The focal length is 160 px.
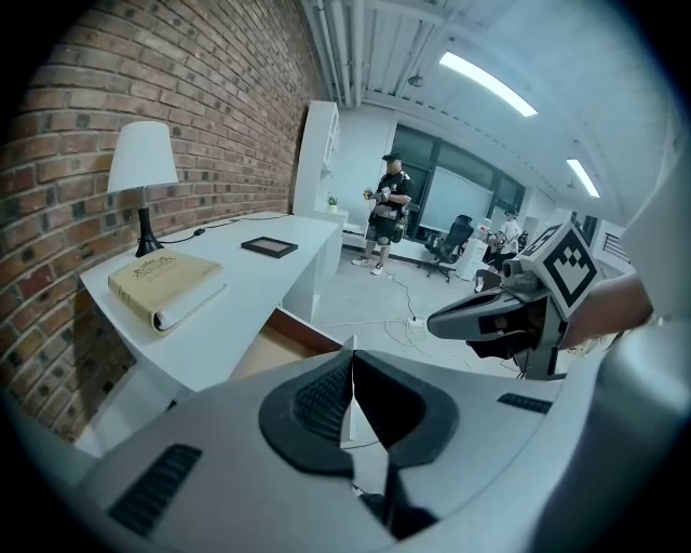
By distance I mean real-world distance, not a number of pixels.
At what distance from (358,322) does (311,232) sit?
89.6cm

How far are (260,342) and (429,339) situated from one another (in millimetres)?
1390

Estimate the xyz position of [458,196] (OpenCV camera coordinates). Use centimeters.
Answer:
(236.8, -167.6, 289.8)

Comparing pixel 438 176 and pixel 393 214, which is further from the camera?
pixel 438 176

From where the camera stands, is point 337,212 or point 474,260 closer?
point 337,212

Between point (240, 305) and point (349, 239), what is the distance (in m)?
2.889

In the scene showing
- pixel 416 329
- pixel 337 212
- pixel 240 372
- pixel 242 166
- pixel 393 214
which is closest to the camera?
pixel 240 372

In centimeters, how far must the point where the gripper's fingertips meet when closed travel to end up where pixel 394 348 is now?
124.6

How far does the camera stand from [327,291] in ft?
5.637

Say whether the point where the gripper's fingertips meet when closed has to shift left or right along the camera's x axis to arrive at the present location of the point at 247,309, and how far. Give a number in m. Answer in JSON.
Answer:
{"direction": "left", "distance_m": 0.179}

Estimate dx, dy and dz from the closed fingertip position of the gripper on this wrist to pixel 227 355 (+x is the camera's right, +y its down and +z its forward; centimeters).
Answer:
(-16.1, 5.1, 5.8)

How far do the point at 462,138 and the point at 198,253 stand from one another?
14.600ft

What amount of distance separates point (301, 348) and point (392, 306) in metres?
1.346

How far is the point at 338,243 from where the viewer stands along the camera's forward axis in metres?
1.802

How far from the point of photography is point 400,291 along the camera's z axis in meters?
2.061

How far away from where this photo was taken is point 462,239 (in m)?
2.366

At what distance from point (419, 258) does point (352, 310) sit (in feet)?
7.732

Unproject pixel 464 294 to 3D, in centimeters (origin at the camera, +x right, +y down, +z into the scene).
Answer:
(198.3, 34.0, 240.2)

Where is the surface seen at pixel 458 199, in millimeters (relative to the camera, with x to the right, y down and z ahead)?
(2375, -1612, 2923)

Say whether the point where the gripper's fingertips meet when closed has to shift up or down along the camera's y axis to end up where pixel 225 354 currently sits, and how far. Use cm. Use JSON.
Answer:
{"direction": "down", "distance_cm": 5.0}

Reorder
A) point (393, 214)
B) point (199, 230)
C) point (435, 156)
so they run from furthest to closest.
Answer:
1. point (435, 156)
2. point (393, 214)
3. point (199, 230)

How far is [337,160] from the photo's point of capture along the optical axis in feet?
7.774

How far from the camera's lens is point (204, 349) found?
0.531 feet

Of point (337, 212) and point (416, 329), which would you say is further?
point (337, 212)

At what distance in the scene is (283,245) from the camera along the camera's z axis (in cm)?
52.7

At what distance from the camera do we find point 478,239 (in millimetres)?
2772

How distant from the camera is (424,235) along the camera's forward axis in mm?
3288
